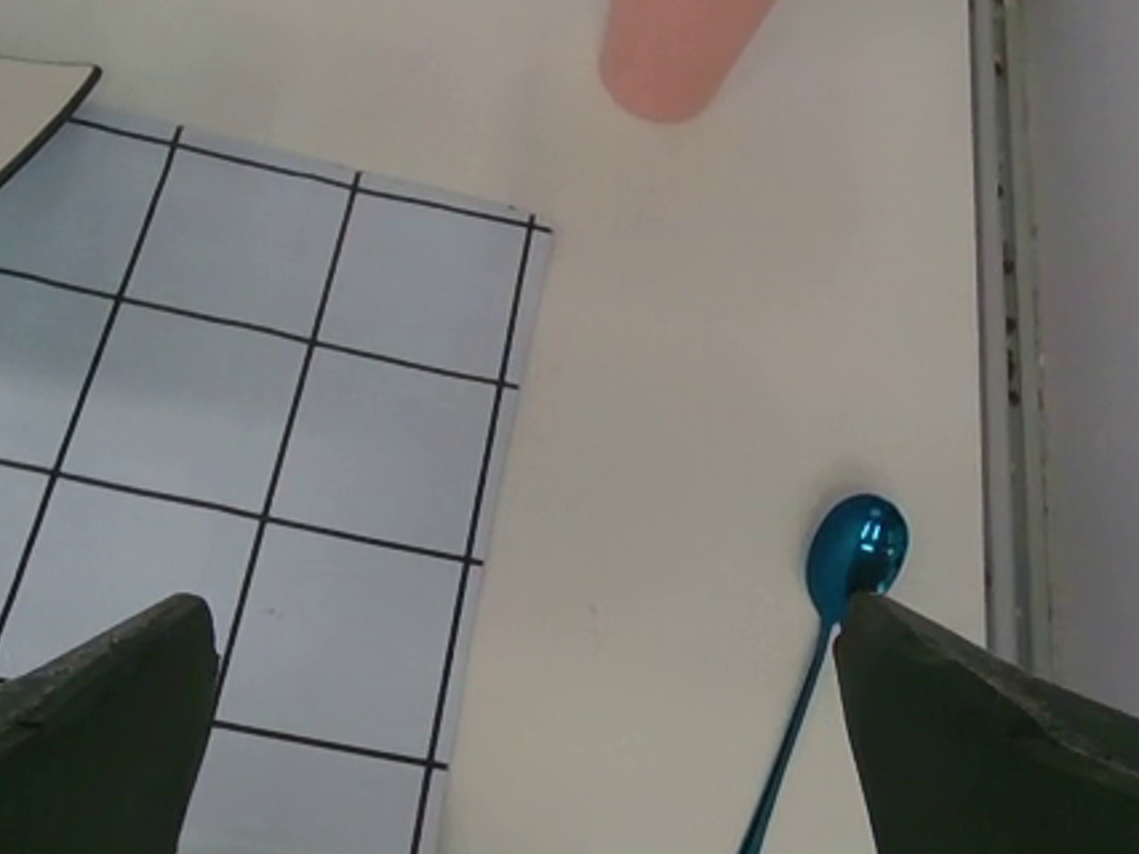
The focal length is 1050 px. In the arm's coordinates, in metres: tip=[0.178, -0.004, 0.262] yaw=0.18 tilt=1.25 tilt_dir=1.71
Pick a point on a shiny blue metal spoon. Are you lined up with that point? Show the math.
Shiny blue metal spoon: pixel (796, 737)
Where the gripper would land if it went straight down: (427, 781)
Offset right in the image ≈ 0.149 m
Offset up in the image ≈ 0.019 m
Image right, in the arm's axes = (cos(yaw), sin(yaw)) = (cos(0.18), sin(0.18)) = (0.984, 0.179)
Image up, in the arm's axes = (-sin(yaw), cos(yaw)) = (-0.179, 0.984)
Move = offset right · image right + offset up · image up = 0.149 · (0.984, 0.179) + 0.019 · (-0.179, 0.984) = (0.143, 0.045) m
Target = tip + move = (0.178, -0.004) + (0.143, 0.045) = (0.321, 0.041) m
Length of the move = √(0.143² + 0.045²) = 0.150 m
Lined up (within 0.02 m)? 0.150 ≥ 0.02, so no
